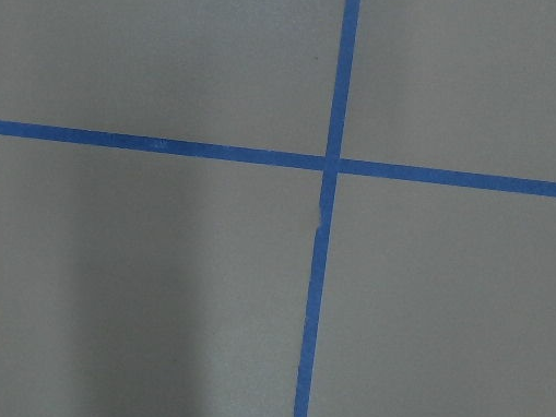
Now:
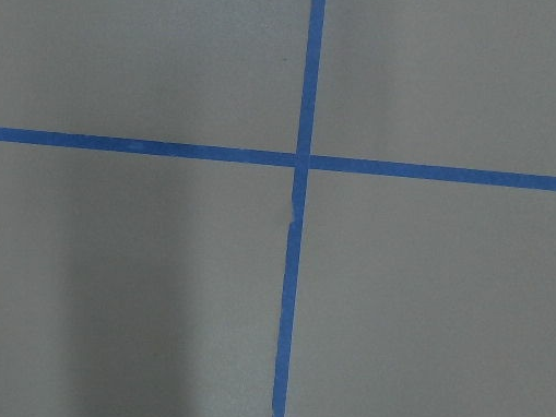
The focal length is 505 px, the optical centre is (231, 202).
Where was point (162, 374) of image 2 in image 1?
[181, 380]
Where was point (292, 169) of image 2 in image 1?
[320, 173]
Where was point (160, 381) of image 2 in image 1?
[179, 386]
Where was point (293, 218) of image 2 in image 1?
[320, 224]
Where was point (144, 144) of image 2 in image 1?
[168, 143]
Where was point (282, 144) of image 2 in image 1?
[311, 147]
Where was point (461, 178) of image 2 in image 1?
[496, 186]
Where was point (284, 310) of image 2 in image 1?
[308, 318]
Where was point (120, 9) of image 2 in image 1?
[146, 1]
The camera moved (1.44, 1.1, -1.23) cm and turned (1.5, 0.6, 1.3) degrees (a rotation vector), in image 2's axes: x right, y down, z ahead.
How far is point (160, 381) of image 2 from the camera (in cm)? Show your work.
Same point in image 1: (179, 386)
Lens distortion: small
Without the rotation = (179, 386) rotated by (-1.5, -0.6, -1.3) degrees = (177, 403)
Parallax in y = 403 - 381 = 22 px
Pixels from centre = 403 - 202 = 201 px
Depth = (focal length · move down - pixels from centre · move ahead) / parallax = (505 · 1.1 - 201 · (-1.23)) / 22 = (555.5 - (-247.23)) / 22 = 802.73 / 22 = 36.5 cm
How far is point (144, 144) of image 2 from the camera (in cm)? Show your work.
Same point in image 1: (168, 143)
Lens distortion: small
Without the rotation = (168, 143) rotated by (-1.5, -0.6, -1.3) degrees = (162, 158)
Parallax in x = 162 - 144 = 18 px
Pixels from centre = 162 - 231 = -69 px
Depth = (focal length · move right - pixels from centre · move ahead) / parallax = (505 · 1.44 - (-69) · (-1.23)) / 18 = (727.2 - 84.87) / 18 = 642.33 / 18 = 35.7 cm
